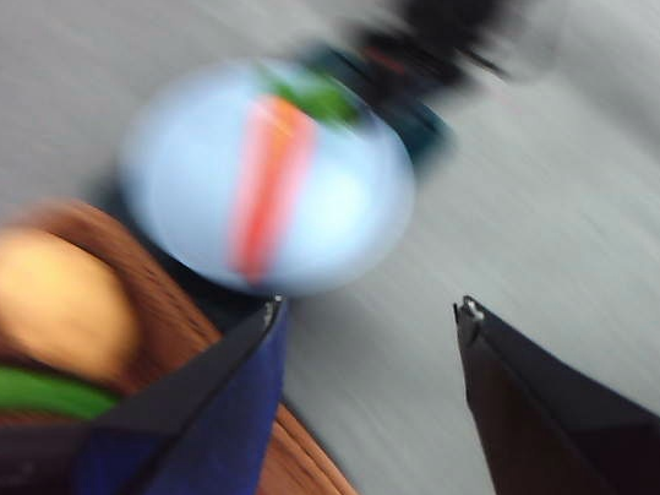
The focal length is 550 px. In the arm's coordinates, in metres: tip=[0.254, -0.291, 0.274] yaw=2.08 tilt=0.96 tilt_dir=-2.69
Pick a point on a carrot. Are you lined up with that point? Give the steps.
Carrot: at (265, 185)
Spot straight below the gripper: (348, 482)
Error right in the picture ≈ -0.069 m
Error up in the picture ≈ 0.218 m
Picture right, in the arm's axes = (cos(yaw), sin(yaw)) = (cos(2.08), sin(2.08)) = (-0.487, 0.873)
Picture up, in the arm's axes = (-sin(yaw), cos(yaw)) = (-0.873, -0.487)
Move = error right × picture right + error up × picture up = -0.069 × (-0.487, 0.873) + 0.218 × (-0.873, -0.487) = (-0.157, -0.166) m
Goal = tip + move = (0.254, -0.291) + (-0.157, -0.166) = (0.097, -0.457) m
Distance to move = √((-0.157)² + (-0.166)²) = 0.228 m
Lined up (within 0.02 m)? 0.228 ≥ 0.02, so no
